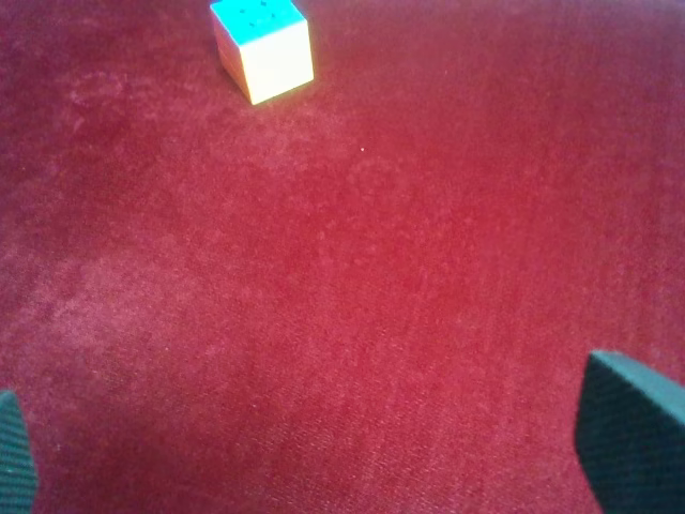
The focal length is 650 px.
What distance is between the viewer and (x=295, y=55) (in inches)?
20.61

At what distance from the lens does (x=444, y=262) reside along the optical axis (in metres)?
0.445

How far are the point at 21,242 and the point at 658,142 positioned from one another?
47.0 centimetres

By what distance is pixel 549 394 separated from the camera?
1.294 ft

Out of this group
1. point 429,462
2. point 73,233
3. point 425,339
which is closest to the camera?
point 429,462

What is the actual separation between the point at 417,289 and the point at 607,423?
322mm

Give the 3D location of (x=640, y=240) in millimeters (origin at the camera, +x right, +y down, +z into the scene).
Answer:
(199, -21, 453)

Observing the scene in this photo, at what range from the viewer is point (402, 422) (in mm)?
386

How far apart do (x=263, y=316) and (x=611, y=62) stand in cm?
36.3

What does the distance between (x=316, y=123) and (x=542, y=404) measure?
0.895 ft

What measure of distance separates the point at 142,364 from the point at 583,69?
0.416 metres

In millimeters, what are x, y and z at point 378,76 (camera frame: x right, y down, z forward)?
(24, -162, 548)

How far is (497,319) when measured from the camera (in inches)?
16.59

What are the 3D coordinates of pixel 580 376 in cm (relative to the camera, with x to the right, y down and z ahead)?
(14.0, 6.4, 40.0)

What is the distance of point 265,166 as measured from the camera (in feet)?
1.628

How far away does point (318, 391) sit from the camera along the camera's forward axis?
39.8 cm

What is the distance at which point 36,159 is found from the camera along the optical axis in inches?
19.90

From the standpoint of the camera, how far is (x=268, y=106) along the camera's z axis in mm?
532

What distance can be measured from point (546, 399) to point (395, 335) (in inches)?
3.85

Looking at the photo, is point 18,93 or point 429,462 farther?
point 18,93

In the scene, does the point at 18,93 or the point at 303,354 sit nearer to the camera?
the point at 303,354

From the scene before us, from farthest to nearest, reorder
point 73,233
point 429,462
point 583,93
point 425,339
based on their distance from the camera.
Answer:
point 583,93 → point 73,233 → point 425,339 → point 429,462

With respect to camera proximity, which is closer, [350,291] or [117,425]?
[117,425]
